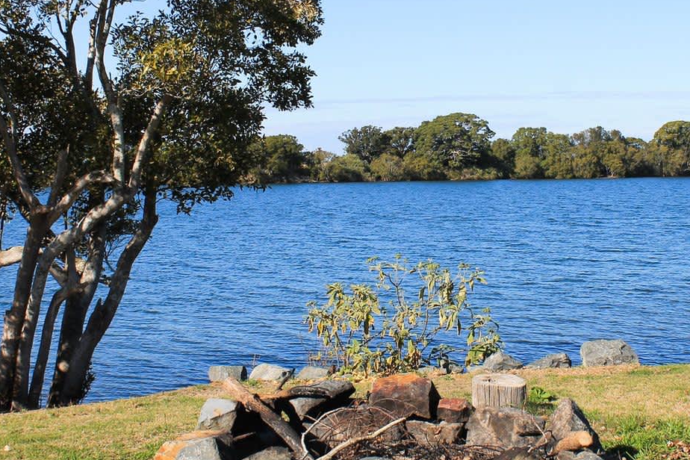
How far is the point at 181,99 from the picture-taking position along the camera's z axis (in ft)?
57.0

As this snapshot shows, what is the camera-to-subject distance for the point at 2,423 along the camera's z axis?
14904 millimetres

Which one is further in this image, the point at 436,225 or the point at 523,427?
the point at 436,225

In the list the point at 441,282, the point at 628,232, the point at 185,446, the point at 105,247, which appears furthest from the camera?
the point at 628,232

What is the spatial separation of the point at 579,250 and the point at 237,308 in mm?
23161

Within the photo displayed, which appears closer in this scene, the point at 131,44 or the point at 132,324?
the point at 131,44

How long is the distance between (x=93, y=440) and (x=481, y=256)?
38.2m

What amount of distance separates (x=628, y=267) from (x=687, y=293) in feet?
25.9

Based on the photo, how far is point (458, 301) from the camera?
53.9 feet

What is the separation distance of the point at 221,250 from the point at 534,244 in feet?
61.1

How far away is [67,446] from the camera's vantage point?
12.6 metres

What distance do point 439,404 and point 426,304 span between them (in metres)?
5.77

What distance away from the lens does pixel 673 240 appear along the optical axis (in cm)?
5586

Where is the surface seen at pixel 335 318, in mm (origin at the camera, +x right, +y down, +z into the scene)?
(-154, 1592, 17250)

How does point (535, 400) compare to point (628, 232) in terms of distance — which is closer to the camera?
point (535, 400)

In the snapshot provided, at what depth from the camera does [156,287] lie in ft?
137

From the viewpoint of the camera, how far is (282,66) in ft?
63.4

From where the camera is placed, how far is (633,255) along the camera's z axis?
48.5 m

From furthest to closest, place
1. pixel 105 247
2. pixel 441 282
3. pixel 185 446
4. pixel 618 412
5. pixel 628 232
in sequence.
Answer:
1. pixel 628 232
2. pixel 105 247
3. pixel 441 282
4. pixel 618 412
5. pixel 185 446

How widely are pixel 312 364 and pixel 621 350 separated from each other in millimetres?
6937

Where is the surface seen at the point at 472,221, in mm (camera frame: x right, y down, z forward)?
(10280, -689, 75715)

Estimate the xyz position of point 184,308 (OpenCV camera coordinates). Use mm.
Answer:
(-5894, 2898, 35862)

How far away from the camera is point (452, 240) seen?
194ft
